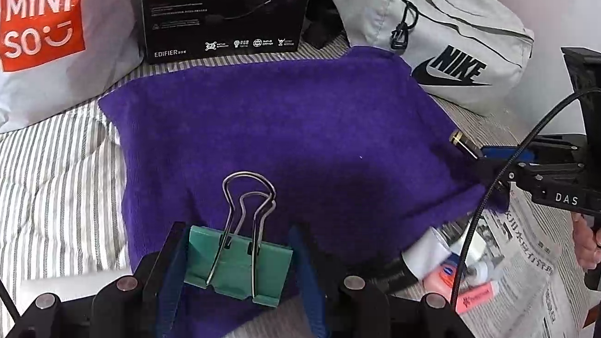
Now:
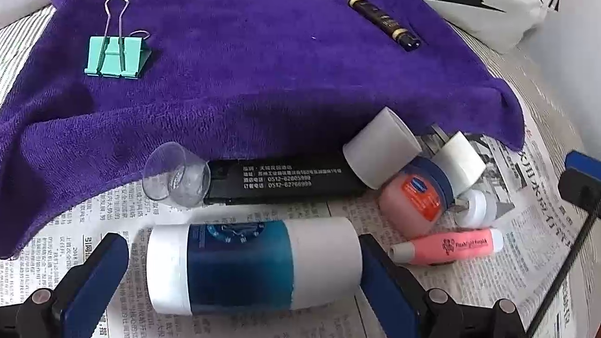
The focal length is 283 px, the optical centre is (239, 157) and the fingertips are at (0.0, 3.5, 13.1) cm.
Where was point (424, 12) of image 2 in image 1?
[431, 108]
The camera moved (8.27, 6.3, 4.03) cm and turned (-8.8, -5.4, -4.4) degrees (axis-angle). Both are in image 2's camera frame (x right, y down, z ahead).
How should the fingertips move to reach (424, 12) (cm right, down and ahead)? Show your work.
Same point in image 1: (431, 108)
Lens distortion: large, but it has little effect on this depth
With the camera's turn undone = (431, 108) rotated by (8.8, 5.4, 4.4) degrees = (487, 74)
Disparity in x = 487 - 424 = 63 px
Pixels from centre = 487 - 239 = 248 px
Depth = (focal length × move right - pixels from centre × move ahead) / disparity = (283 × 8.27 - 248 × 4.03) / 63 = (2340.41 - 999.44) / 63 = 1340.97 / 63 = 21.3 cm
Right of the camera ≈ 18.6 cm
Down from the camera ≈ -14.6 cm
From the fingertips = (right, down, depth) - fingertips = (18.6, -14.6, 21.3) - (0.0, 3.5, 13.1) = (18.6, -18.1, 8.2) cm
Between the fingers? no
